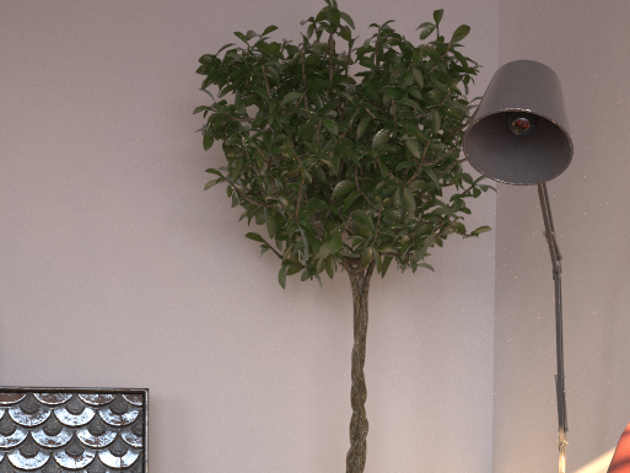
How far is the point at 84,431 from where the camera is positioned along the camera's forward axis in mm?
2793

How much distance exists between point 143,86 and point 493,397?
53.9 inches

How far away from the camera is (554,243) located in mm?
2336

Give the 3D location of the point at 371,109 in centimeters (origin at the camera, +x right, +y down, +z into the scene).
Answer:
(14, -30, 266)

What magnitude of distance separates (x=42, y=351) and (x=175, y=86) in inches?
32.2

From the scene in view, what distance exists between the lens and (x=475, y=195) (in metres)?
2.85

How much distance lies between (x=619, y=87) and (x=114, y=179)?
1368mm

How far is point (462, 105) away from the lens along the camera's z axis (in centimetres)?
275

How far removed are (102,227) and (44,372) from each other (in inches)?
16.5

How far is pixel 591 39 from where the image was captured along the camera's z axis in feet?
9.48

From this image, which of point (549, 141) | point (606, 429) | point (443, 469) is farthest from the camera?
point (443, 469)

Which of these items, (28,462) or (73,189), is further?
(73,189)

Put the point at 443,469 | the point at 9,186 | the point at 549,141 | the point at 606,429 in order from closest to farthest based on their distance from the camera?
the point at 549,141 < the point at 606,429 < the point at 9,186 < the point at 443,469

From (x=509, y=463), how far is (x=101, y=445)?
1188mm

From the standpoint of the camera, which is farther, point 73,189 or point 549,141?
point 73,189

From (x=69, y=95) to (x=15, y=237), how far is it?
1.35 feet

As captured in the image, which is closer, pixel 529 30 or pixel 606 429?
pixel 606 429

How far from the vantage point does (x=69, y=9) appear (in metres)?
3.10

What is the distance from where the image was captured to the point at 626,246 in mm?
2637

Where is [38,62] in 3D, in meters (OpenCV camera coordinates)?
(-0.73, -0.45, 3.06)

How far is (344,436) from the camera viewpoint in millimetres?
3158

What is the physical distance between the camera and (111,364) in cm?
300

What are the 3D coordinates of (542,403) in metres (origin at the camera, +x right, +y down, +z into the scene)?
(0.64, 0.47, 2.99)
